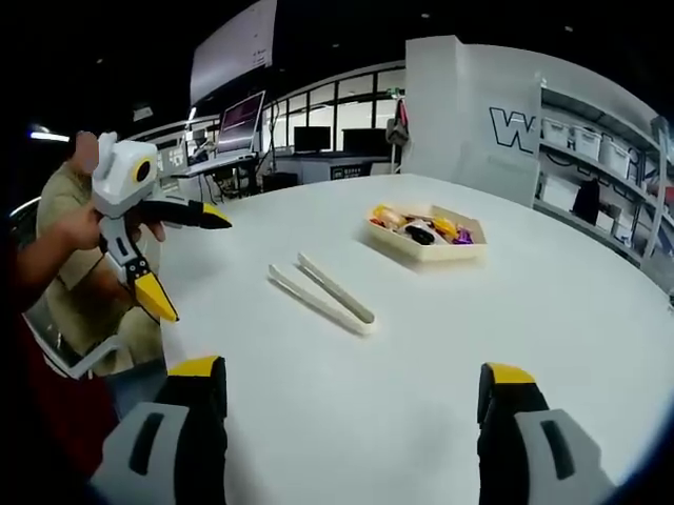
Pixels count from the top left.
> Estimate the camera's range to the point at x=321, y=399.
The point at x=321, y=399 sits about 13.3 centimetres away.
> Need depth of the point at x=492, y=368 from the camera.
The camera is 8.0 centimetres from the point at x=492, y=368.
> i need the depth for the container at pixel x=423, y=231
That's 31.3 centimetres.
> Can you tell if the point at x=392, y=227 is closer to the camera than the point at x=522, y=168?
Yes
